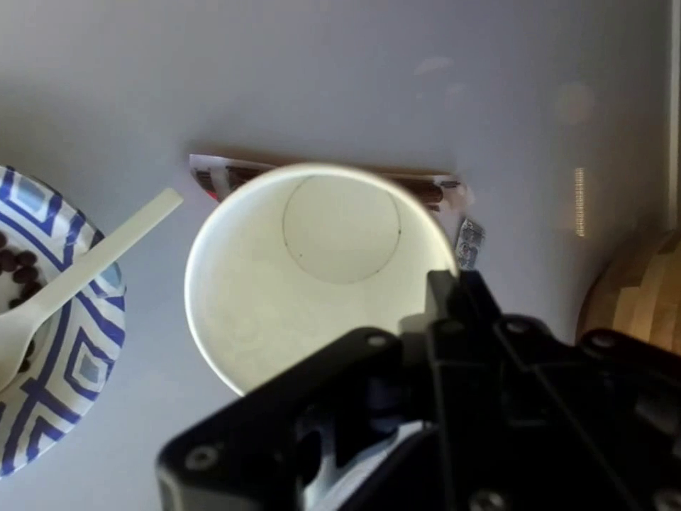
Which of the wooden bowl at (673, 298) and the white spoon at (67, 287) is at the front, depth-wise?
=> The white spoon is in front.
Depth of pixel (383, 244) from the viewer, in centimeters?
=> It's roughly 23.2 centimeters from the lens.
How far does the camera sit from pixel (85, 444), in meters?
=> The depth is 0.295 meters.
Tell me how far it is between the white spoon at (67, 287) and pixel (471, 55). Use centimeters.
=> Best guess: 37.9 centimeters.
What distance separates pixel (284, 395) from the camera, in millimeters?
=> 100 millimeters from the camera.
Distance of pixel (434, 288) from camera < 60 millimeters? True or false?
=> false
